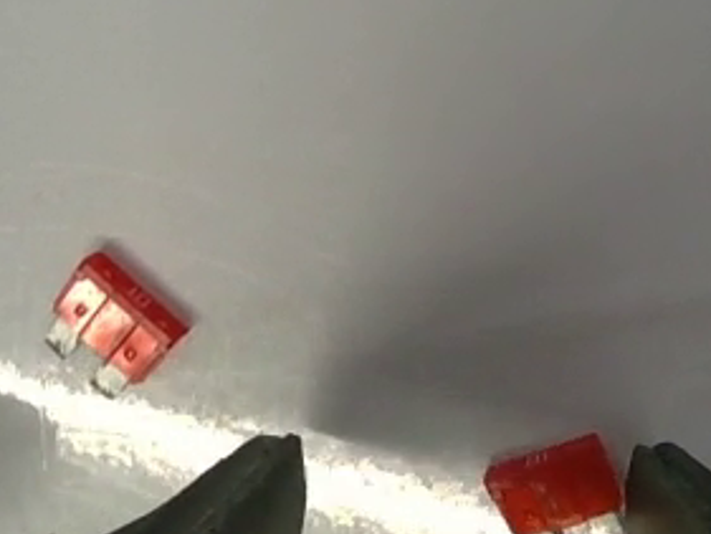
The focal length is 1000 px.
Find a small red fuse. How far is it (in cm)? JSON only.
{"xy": [107, 315], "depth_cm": 15.6}
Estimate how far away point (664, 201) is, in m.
0.140
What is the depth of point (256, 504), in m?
0.122
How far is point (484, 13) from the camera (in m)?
0.136
